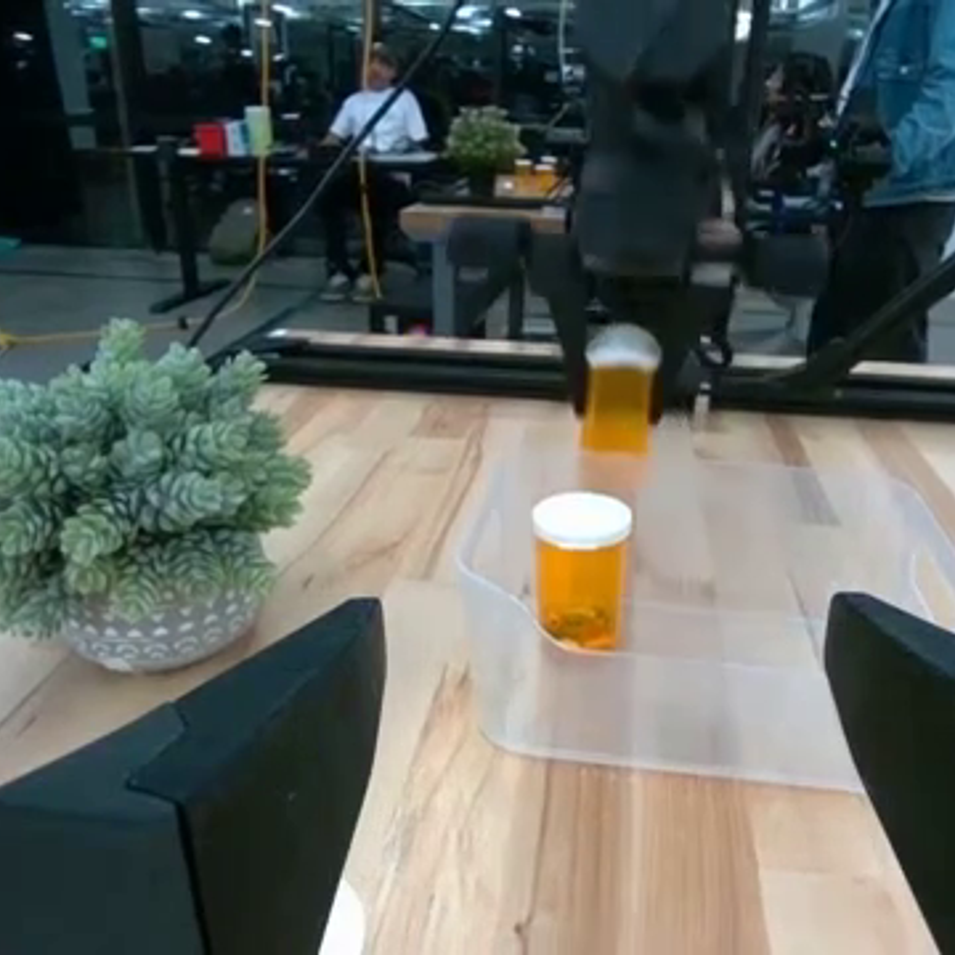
**Question:** Need to move the gripper away from the plant at (x=115, y=489) — which way sideways should it go?
**Answer:** right

**Question:** In comparison with the white cap at (x=579, y=518), is the plant at (x=115, y=489) positioned left or right in the photo?
**Answer:** left

